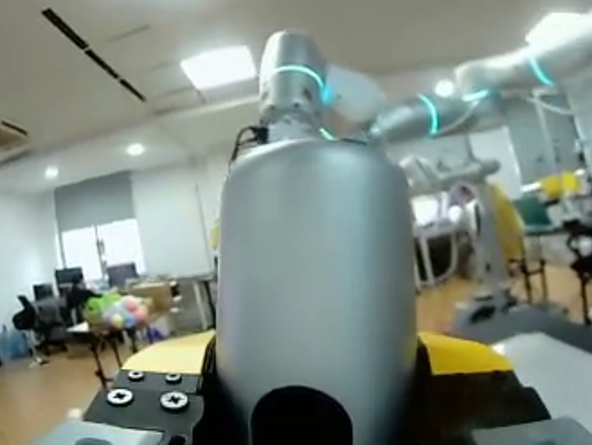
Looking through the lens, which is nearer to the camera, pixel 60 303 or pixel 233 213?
pixel 233 213

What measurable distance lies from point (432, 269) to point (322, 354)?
4741 millimetres

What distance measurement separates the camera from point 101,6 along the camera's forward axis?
74.78 inches

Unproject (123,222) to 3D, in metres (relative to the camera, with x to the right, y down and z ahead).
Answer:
(-2.422, 0.055, 4.980)

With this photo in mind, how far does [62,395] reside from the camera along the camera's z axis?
104.38 inches

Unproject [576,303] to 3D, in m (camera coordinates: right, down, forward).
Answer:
(2.073, 0.688, 2.262)

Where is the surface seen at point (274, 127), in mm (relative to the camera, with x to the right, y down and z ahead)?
(-31, -130, 513)

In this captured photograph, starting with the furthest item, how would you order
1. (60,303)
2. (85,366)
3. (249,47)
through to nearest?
(60,303)
(85,366)
(249,47)

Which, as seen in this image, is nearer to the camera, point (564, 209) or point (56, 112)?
point (56, 112)

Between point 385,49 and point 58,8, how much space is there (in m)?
2.913

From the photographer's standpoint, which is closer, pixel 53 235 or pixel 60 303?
pixel 60 303

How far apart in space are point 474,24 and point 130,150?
4285 millimetres

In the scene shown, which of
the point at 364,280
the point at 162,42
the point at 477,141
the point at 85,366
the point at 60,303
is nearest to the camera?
the point at 364,280

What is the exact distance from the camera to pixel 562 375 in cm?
41.1

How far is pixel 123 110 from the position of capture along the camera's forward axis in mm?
3535

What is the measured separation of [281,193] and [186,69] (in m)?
3.332

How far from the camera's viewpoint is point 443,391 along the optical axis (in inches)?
2.97

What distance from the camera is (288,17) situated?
2590 mm

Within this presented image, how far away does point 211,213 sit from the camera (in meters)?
5.167

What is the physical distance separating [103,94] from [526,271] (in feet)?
12.416

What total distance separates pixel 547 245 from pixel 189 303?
14.040 feet

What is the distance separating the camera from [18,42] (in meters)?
1.896

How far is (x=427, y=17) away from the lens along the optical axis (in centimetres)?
282.7
